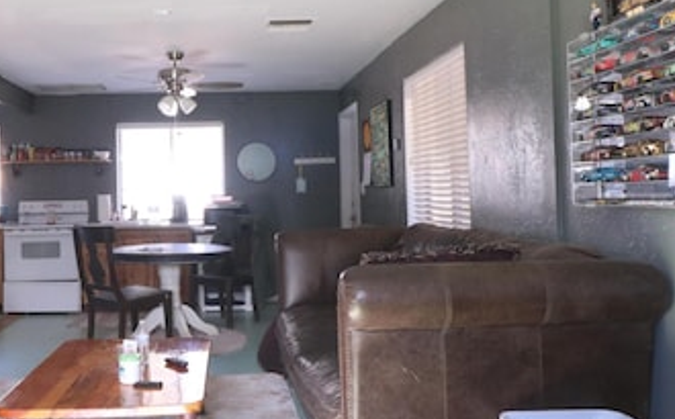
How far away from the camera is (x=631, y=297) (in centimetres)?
206

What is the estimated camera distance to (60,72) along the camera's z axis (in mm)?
5500

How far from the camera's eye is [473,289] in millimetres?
1901

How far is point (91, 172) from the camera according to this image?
6.76 meters

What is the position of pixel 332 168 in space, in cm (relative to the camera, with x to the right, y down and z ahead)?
(-10, -50, 733)

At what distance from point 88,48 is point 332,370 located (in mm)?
3554

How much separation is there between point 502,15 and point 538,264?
5.38 feet

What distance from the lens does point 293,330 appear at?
10.4 ft

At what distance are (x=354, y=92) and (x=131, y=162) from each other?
274 cm

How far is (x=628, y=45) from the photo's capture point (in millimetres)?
2222

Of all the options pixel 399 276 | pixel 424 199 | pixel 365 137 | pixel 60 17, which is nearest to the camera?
pixel 399 276

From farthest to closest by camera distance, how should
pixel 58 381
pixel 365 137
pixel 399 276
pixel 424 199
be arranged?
pixel 365 137
pixel 424 199
pixel 58 381
pixel 399 276

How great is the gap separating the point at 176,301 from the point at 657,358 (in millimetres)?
3481

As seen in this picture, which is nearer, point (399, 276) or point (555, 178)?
point (399, 276)

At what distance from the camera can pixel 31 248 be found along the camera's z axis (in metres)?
5.67

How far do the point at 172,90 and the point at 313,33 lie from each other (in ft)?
4.28

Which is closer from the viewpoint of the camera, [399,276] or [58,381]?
[399,276]

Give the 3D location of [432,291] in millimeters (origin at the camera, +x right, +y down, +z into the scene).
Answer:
(270, 241, 1870)

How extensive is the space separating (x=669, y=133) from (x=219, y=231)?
4341 millimetres

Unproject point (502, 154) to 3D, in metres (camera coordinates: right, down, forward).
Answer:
(0.82, -0.29, 3.24)

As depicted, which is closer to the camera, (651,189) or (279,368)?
(651,189)

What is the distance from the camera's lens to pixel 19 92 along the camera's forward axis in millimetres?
6157

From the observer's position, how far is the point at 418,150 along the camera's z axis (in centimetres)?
465
